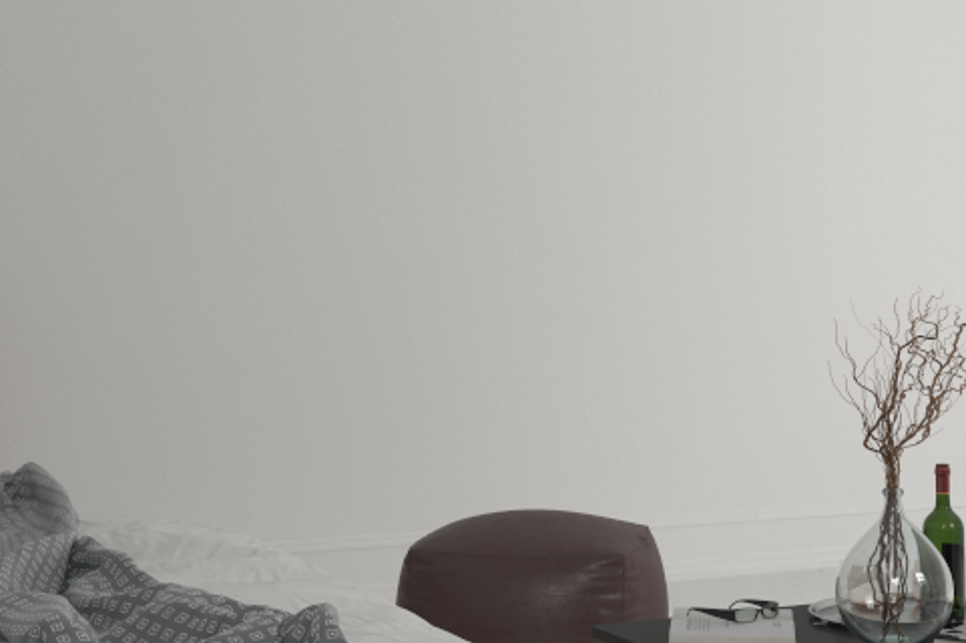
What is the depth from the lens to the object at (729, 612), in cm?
332.6
